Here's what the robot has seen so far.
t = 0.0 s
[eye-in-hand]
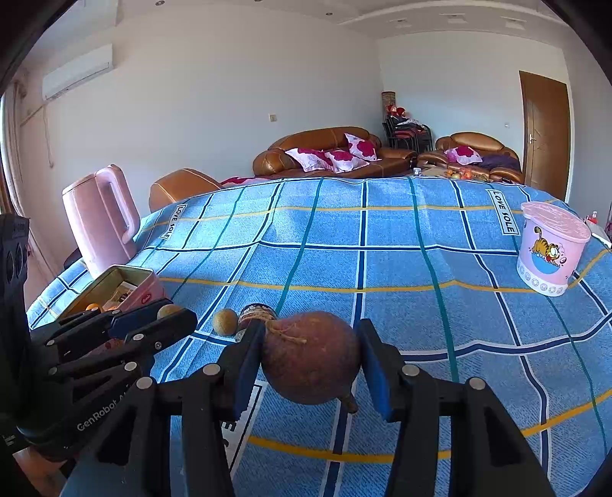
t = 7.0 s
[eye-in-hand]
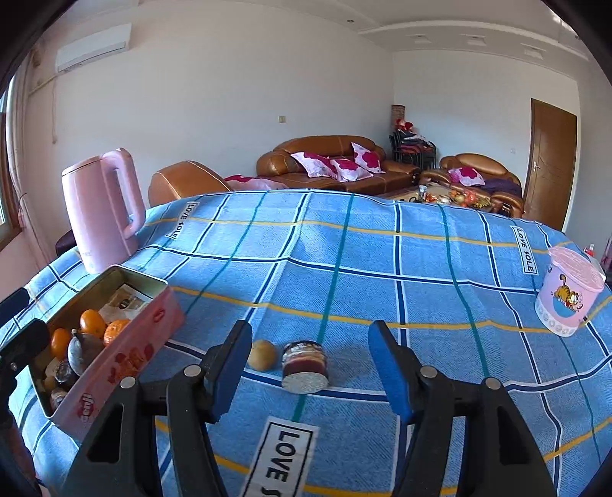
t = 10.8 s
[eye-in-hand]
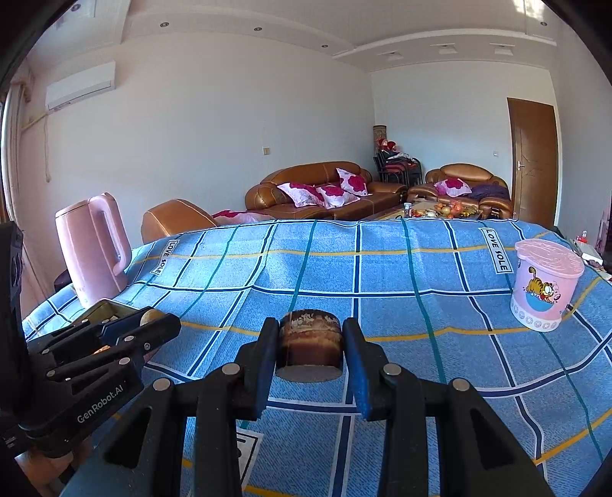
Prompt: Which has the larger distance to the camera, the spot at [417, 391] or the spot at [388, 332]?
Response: The spot at [388, 332].

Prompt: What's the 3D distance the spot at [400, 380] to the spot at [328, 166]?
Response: About 322.5 centimetres.

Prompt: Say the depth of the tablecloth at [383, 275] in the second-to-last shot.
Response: About 27.9 centimetres.

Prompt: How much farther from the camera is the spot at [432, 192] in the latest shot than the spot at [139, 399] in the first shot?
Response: 271.6 centimetres.

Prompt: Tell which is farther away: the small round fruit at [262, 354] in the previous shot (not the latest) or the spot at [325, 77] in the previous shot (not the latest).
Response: The spot at [325, 77] in the previous shot (not the latest).

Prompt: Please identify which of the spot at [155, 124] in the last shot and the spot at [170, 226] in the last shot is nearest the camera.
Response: The spot at [170, 226] in the last shot.

